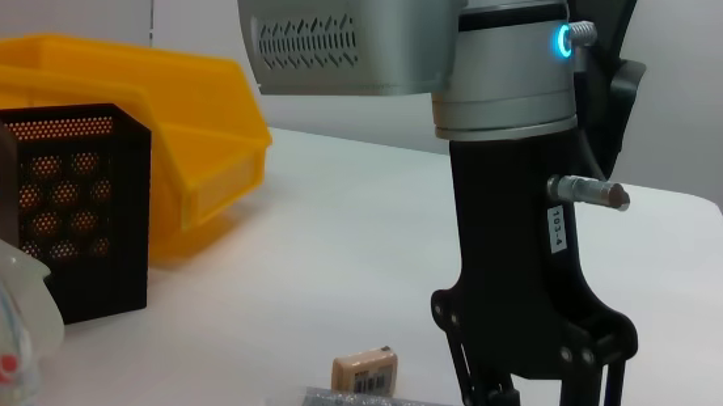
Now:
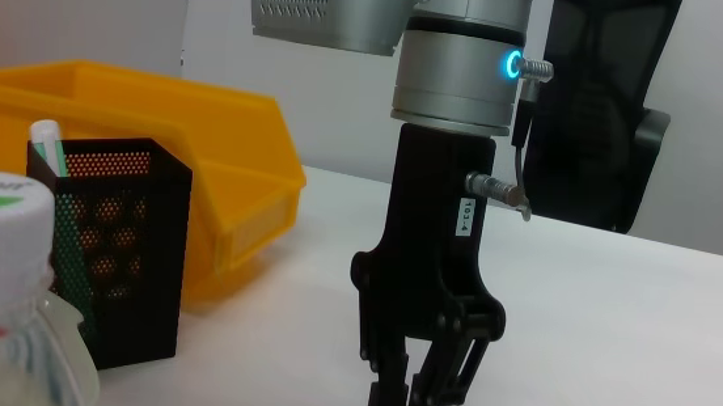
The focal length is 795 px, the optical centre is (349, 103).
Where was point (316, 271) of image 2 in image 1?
[285, 225]
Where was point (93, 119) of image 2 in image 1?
[56, 88]
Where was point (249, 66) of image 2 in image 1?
[218, 33]
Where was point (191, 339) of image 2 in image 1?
[162, 292]
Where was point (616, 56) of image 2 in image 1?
[591, 9]
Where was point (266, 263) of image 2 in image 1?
[237, 220]
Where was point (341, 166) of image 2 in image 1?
[313, 127]
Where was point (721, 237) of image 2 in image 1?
[700, 182]
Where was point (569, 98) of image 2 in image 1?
hidden
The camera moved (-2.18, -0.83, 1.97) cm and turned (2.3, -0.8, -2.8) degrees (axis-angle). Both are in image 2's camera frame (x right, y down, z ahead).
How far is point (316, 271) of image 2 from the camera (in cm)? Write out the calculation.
Match in image 1: (285, 225)
Lens distortion: small
With the camera's turn undone = (285, 225) rotated by (-2.3, 0.8, 2.8) degrees = (289, 255)
Shift in x = 289 - 316 = -27 px
Pixels from centre = 289 - 349 = -60 px
Depth = (focal length × move right - pixels from centre × move ahead) / shift = (795 × (-2.18) - (-60) × 1.97) / (-27) = (-1733.1 - (-118.2)) / (-27) = -1614.9 / (-27) = 59.8 cm
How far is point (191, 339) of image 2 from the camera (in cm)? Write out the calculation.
Match in image 1: (162, 292)
Lens distortion: small
With the camera's turn undone = (162, 292) rotated by (-2.3, 0.8, 2.8) degrees = (162, 316)
Shift in x = 162 - 191 = -29 px
Pixels from centre = 162 - 349 = -187 px
Depth = (focal length × move right - pixels from centre × move ahead) / shift = (795 × (-2.18) - (-187) × 1.97) / (-29) = (-1733.1 - (-368.39)) / (-29) = -1364.71 / (-29) = 47.1 cm
